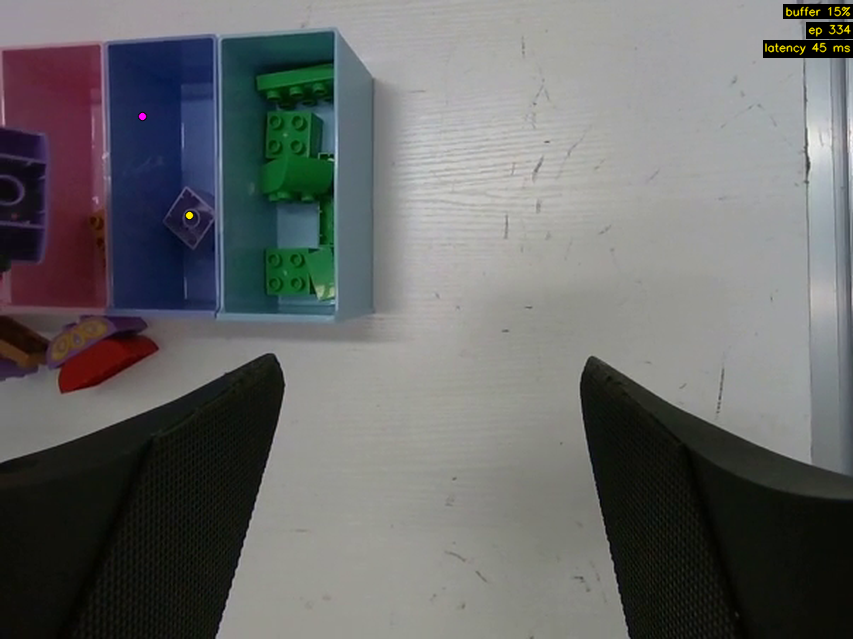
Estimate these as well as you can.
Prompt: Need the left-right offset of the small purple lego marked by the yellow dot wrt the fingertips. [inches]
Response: left 7.1 inches

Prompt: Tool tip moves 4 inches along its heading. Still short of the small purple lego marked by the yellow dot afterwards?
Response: yes

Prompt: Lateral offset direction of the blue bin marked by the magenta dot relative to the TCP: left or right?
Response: left

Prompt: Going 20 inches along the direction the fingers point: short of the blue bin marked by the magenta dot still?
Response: no

